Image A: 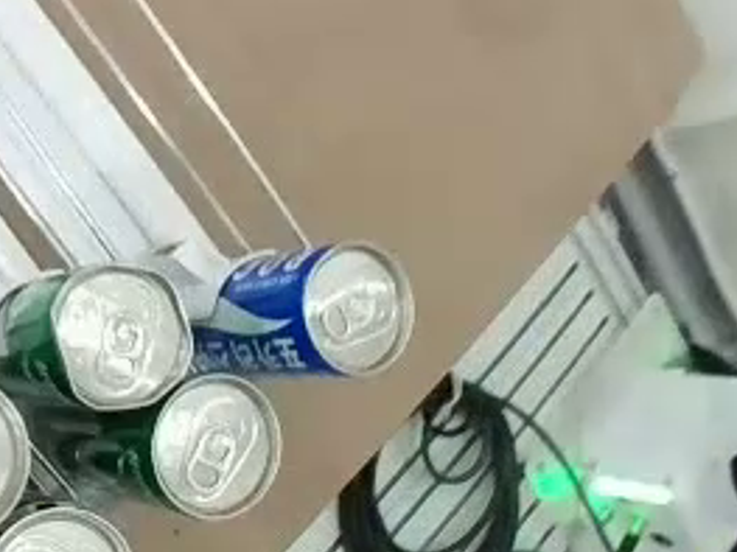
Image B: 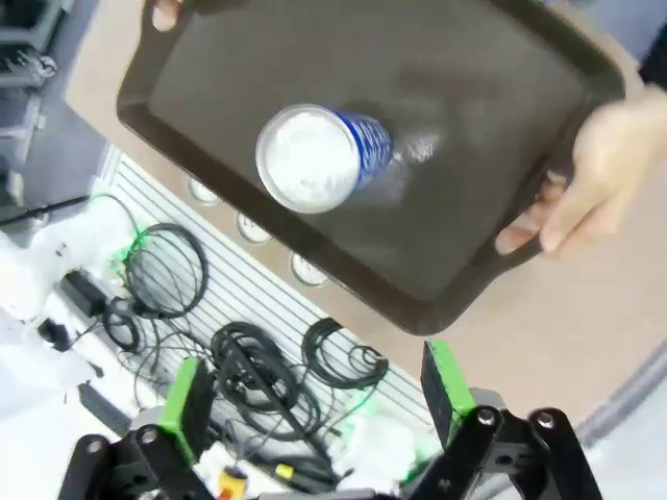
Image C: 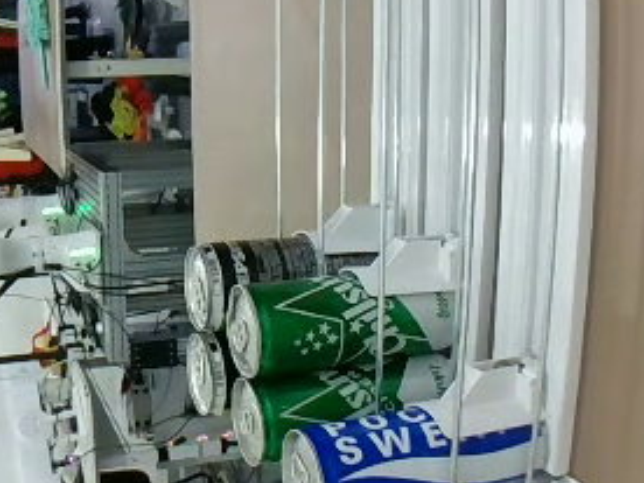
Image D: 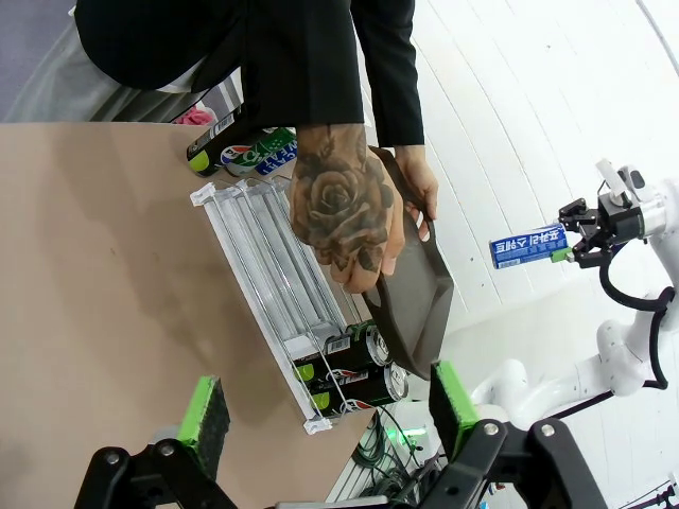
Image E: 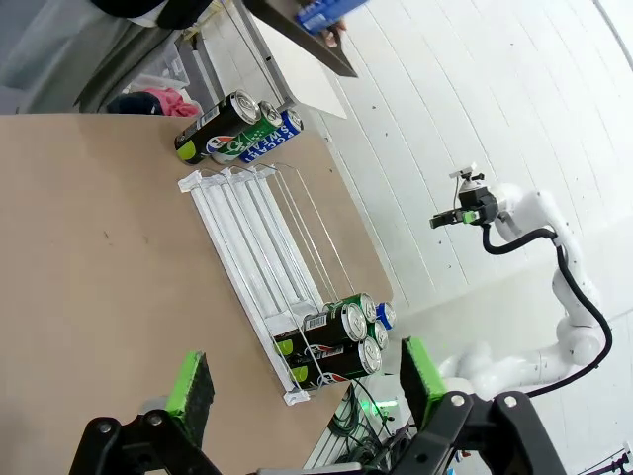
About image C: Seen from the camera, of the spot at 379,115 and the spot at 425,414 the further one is the spot at 379,115.
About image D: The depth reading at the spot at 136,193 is 41.3 cm.
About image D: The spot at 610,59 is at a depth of 147.4 cm.
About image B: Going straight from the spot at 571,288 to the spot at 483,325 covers 14.5 cm.
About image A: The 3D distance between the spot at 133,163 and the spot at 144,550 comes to 19.0 cm.
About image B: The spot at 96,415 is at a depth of 101.2 cm.
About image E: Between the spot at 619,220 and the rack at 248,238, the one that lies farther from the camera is the spot at 619,220.
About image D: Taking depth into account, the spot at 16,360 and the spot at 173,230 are 25.6 cm apart.
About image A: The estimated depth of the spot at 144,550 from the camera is 47.5 cm.
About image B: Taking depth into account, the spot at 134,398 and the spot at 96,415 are 26.7 cm apart.
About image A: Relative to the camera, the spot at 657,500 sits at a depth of 80.0 cm.
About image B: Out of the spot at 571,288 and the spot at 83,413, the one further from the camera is the spot at 83,413.
